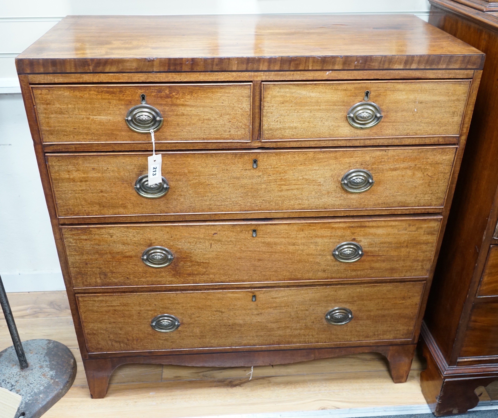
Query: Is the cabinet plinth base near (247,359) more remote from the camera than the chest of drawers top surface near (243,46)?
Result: Yes
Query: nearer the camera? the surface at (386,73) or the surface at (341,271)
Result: The surface at (386,73)
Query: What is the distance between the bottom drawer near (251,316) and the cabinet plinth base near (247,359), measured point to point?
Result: Roughly 0.16 meters
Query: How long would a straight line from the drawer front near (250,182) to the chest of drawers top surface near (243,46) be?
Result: Roughly 0.32 meters
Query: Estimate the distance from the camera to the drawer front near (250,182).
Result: Roughly 1.77 meters
